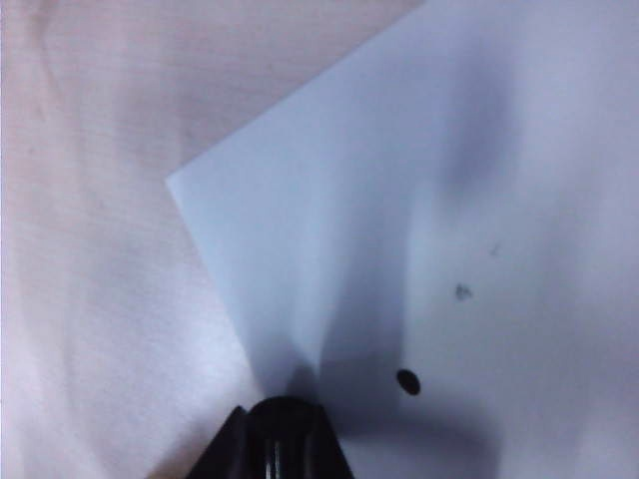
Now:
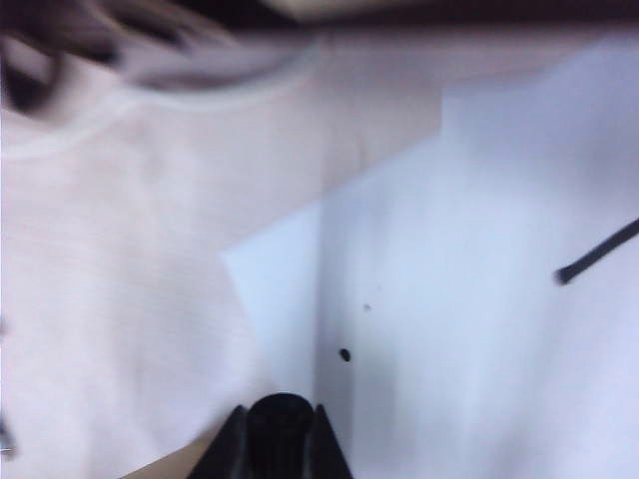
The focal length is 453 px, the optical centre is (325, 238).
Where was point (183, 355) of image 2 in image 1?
[126, 344]
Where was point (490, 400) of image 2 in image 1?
out of view
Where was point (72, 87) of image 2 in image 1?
out of view
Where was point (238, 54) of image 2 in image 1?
out of view
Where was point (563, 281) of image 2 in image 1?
out of view
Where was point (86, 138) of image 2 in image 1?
out of view
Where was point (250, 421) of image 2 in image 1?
on the gripper
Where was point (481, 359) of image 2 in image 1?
out of view
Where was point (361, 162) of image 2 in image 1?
out of view
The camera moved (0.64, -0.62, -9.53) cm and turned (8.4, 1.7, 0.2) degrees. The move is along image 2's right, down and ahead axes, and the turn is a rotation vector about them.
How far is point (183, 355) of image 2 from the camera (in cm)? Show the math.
Match in image 1: (126, 344)
Lens distortion: small
Corrected for the turn = (126, 344) rotated by (-8.4, -1.7, -0.2) degrees = (100, 420)
Shift in x = 100 - 183 = -83 px
Pixels from centre = 100 - 325 = -225 px
Depth = (focal length * move right - pixels from centre * move ahead) / shift = (453 * 0.64 - (-225) * (-9.53)) / (-83) = (289.92 - 2144.25) / (-83) = -1854.33 / (-83) = 22.3 cm
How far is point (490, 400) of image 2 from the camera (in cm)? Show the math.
Match in image 1: out of view, so can't triangulate
Estimated depth: about 15.9 cm
